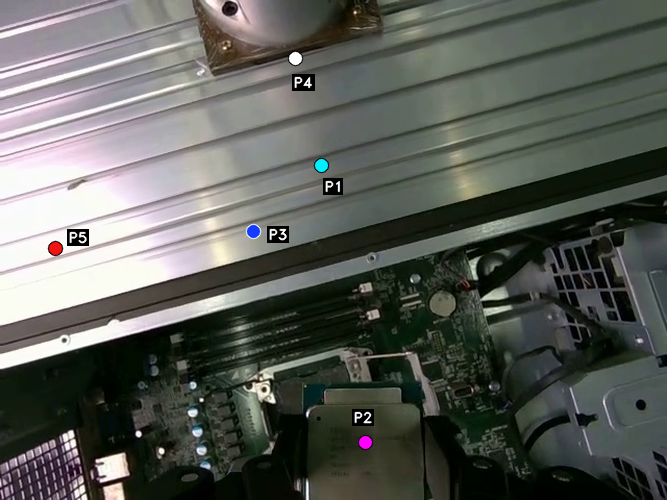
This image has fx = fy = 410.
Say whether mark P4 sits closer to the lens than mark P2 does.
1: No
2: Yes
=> 1: No
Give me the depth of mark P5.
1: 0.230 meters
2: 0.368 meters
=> 2: 0.368 meters
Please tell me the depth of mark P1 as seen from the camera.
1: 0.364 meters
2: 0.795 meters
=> 1: 0.364 meters
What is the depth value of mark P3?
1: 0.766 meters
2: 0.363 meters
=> 2: 0.363 meters
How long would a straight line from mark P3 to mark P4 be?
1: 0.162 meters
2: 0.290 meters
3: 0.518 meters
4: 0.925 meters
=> 1: 0.162 meters
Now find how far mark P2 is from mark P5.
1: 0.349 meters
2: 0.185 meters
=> 1: 0.349 meters
